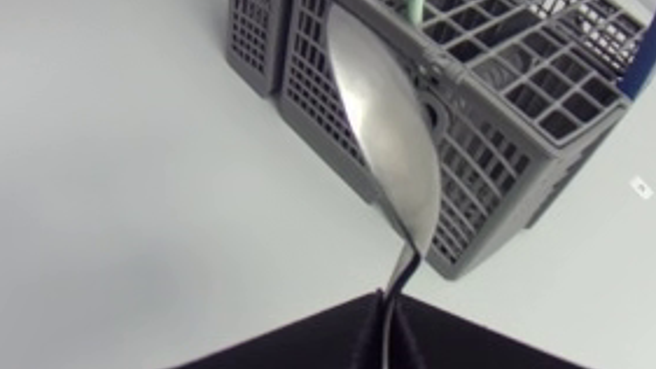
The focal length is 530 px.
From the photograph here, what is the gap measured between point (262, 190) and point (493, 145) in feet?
0.45

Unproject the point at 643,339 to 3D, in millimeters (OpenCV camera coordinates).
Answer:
(188, 97, 272)

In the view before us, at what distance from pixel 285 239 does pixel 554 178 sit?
14.0 centimetres

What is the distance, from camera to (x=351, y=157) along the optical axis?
11.49 inches

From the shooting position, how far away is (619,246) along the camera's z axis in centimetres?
31.1

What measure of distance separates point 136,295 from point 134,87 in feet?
0.47

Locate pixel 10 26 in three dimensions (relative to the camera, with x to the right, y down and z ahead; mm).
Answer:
(-248, -116, 344)

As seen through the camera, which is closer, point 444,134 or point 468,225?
point 444,134

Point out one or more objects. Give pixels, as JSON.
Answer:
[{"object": "spoon", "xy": [384, 122]}]

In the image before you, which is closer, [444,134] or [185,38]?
[444,134]

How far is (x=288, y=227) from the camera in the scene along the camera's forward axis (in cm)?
28.6

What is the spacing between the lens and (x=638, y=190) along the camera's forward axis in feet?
1.13

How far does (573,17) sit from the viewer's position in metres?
0.24

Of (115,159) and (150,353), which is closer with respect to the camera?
(150,353)

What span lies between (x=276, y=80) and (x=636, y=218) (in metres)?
0.26

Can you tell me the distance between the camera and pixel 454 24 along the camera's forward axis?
0.705 feet

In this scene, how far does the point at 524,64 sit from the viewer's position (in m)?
0.22

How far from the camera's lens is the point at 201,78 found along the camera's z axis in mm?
340
